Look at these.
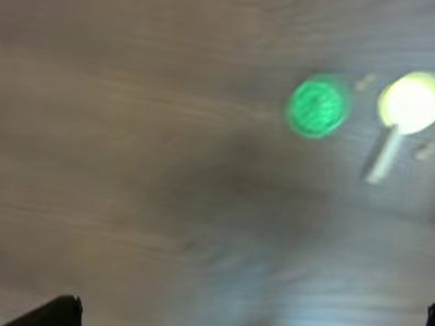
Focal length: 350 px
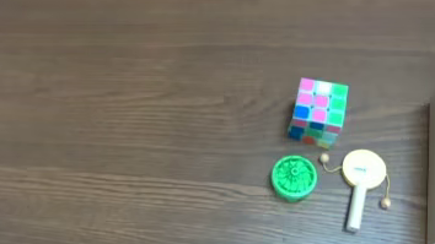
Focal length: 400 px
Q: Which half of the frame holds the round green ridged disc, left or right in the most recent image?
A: Right
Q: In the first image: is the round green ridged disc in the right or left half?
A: Right
